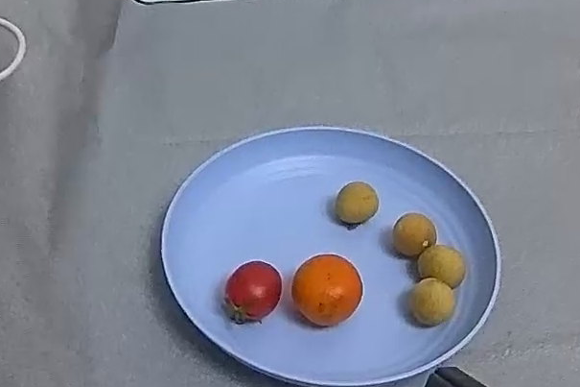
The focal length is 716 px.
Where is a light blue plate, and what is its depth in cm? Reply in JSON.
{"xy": [217, 183], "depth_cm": 46.4}
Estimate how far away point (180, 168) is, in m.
0.50
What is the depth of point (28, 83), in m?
0.42
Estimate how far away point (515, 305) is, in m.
0.40
